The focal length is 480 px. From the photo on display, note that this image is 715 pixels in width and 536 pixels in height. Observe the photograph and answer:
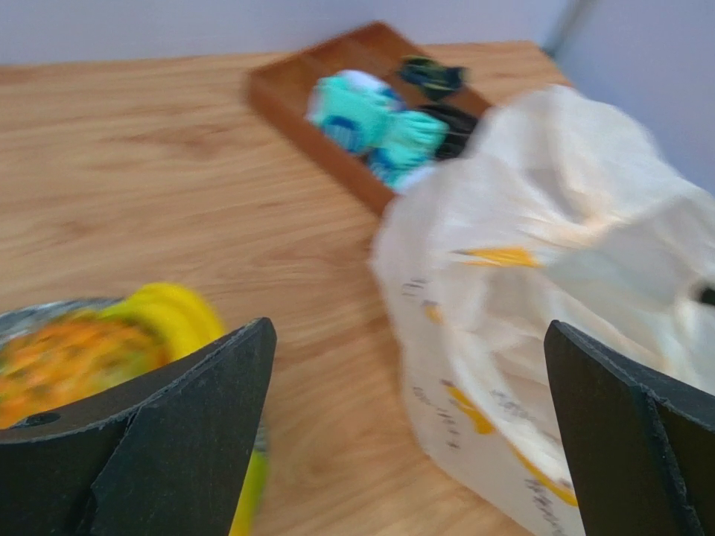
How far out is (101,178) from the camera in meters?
0.53

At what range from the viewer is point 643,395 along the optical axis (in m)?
0.08

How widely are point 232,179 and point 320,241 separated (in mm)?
125

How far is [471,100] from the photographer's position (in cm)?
68.9

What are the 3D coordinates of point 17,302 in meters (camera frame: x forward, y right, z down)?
(0.443, -0.288, 0.030)

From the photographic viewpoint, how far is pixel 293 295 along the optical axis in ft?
1.64

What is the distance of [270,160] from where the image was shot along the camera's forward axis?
59.1cm

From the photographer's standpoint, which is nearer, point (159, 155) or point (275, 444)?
point (275, 444)

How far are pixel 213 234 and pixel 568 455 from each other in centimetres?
45.6

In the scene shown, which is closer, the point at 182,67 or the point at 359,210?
the point at 359,210

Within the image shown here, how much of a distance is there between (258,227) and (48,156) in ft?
0.72

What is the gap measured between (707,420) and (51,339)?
0.36 metres

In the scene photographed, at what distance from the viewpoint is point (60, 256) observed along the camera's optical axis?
473 mm

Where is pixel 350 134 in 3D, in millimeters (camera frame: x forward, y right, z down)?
(566, -7, -155)

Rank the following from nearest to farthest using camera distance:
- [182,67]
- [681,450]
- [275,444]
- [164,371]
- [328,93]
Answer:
[681,450]
[164,371]
[275,444]
[328,93]
[182,67]

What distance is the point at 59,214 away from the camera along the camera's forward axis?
0.50 meters

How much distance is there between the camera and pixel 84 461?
0.222 feet
